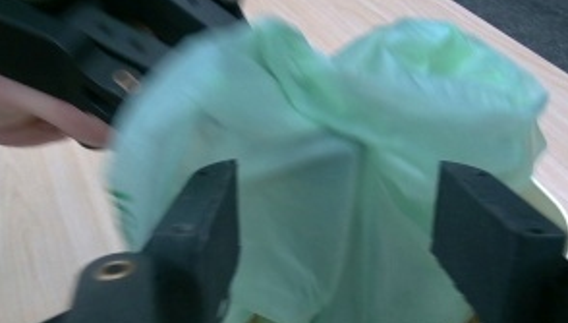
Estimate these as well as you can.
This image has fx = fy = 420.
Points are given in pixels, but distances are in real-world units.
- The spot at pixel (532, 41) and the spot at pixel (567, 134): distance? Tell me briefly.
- ~1.139 m
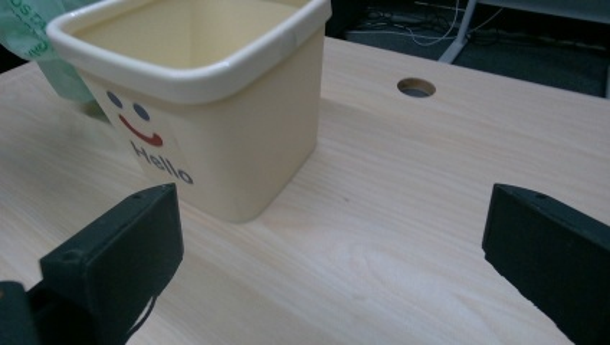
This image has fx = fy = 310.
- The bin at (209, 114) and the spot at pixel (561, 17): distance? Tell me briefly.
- ~2.359 m
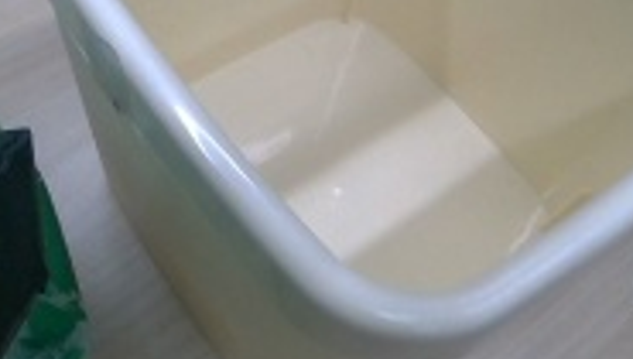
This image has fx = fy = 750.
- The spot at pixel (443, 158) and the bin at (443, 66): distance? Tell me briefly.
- ~0.040 m
